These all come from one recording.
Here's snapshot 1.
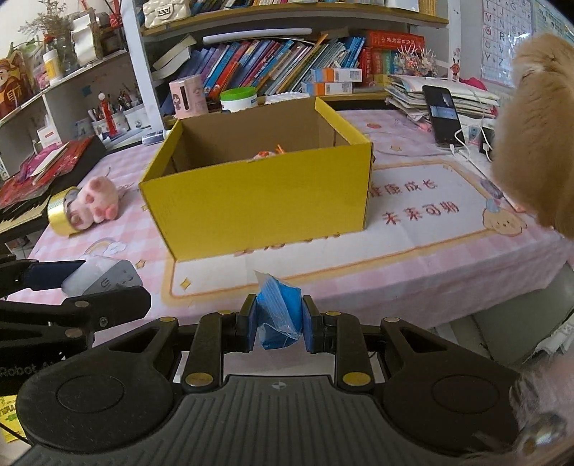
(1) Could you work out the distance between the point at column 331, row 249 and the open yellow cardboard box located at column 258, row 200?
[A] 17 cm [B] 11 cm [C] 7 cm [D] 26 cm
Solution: B
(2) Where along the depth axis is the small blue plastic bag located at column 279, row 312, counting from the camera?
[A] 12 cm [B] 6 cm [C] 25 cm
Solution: A
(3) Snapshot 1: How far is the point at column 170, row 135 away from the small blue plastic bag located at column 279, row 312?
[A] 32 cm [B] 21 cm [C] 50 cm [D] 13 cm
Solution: A
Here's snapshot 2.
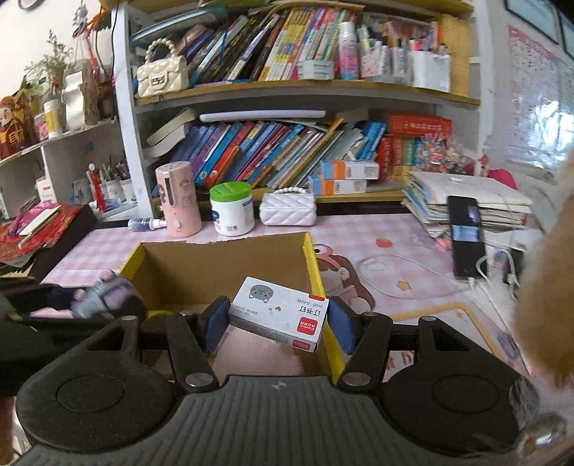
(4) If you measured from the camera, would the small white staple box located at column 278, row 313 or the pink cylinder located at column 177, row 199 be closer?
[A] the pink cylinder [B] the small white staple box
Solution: B
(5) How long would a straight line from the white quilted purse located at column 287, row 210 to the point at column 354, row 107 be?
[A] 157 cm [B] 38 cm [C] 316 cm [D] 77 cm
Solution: B
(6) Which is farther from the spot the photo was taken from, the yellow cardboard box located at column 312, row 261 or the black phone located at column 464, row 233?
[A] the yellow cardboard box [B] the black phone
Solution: B
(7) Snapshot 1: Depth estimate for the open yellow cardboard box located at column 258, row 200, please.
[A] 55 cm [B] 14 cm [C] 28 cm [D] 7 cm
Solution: C
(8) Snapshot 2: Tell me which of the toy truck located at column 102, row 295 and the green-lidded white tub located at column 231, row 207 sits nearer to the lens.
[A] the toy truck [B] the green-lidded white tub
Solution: A
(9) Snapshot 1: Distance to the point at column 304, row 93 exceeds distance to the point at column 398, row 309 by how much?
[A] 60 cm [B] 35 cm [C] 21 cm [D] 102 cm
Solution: B
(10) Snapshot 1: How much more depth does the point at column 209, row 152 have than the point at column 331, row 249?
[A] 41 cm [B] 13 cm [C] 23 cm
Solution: B
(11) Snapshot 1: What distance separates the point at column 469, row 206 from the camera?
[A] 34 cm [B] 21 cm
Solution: A
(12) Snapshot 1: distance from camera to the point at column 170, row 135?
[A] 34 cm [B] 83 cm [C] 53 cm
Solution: A
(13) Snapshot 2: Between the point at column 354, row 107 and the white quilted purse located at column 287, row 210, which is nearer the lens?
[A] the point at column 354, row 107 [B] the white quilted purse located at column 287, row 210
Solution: B
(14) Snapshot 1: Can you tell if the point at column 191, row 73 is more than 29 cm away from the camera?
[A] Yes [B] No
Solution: A
